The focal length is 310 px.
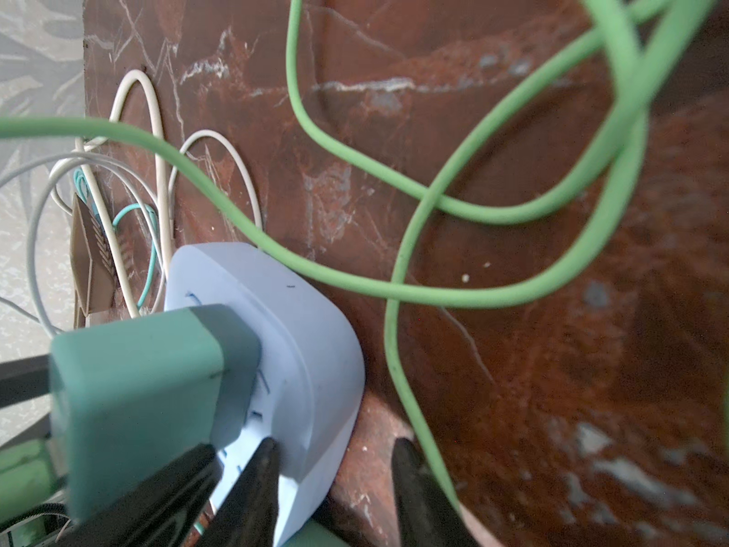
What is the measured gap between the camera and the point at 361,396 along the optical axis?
10.8 centimetres

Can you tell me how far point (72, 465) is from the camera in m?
0.061

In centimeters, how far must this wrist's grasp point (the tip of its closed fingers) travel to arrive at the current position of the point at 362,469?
3.0

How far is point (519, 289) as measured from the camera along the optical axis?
79mm

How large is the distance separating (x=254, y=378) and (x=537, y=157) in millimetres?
95

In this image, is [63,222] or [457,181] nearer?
[457,181]

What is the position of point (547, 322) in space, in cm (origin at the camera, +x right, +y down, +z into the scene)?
(4.2, 1.1, 7.7)

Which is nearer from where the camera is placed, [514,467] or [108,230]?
[514,467]

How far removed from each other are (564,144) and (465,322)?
45 millimetres

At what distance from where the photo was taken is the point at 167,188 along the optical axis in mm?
189

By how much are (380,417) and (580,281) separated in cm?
7.1

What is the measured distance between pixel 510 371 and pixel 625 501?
0.101 ft

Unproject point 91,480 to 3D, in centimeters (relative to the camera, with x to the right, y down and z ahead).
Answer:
(-6.2, 4.4, 6.3)

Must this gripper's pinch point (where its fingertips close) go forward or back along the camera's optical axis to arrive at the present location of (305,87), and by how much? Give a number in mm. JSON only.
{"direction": "forward", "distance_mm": 22}

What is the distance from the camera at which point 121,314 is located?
0.292m

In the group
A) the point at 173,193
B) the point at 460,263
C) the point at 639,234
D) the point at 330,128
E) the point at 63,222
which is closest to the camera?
the point at 639,234

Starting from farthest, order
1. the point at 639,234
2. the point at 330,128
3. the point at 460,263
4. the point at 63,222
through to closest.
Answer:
the point at 63,222 → the point at 330,128 → the point at 460,263 → the point at 639,234

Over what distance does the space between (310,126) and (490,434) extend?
102 mm

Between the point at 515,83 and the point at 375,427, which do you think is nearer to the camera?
the point at 515,83

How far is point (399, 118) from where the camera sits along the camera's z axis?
9.4cm

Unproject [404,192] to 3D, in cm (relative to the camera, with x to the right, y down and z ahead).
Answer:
(1.2, -2.3, 9.6)

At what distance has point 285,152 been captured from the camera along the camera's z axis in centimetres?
12.5

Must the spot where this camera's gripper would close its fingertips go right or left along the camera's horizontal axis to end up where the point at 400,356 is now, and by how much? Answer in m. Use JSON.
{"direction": "right", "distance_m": 0.022}

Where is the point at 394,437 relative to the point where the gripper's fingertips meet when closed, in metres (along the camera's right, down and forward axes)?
(0.021, 0.001, 0.012)

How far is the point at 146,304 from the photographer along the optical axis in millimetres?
240

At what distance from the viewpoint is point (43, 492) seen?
6.1cm

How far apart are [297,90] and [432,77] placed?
0.156 feet
